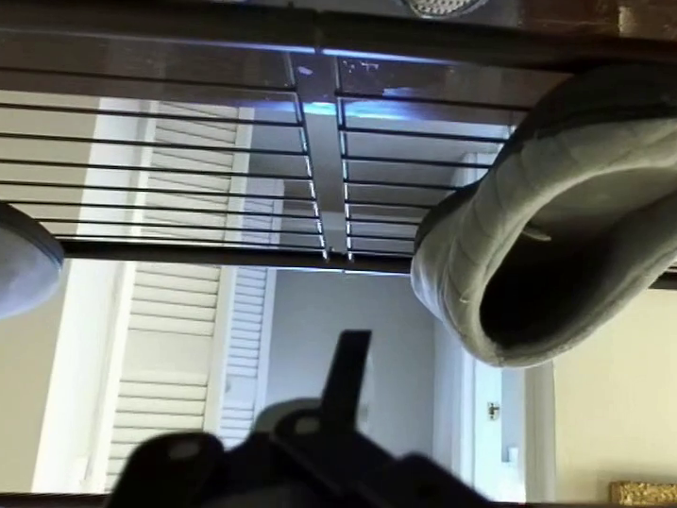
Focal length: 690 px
The distance between the lens and the spot at pixel 288,76 is 1 ft.
From the viewpoint of this photo, the spot at pixel 122,402 is 5 ft away.
The image puts the spot at pixel 388,366 at a depth of 10 ft.
Looking through the camera, the spot at pixel 618,414 is about 4 ft away.
Depth comparison of the spot at pixel 25,321 and the spot at pixel 646,262: the farther is the spot at pixel 25,321.
The 3D distance between the spot at pixel 388,366 and the spot at pixel 122,402 comes to 5 ft.
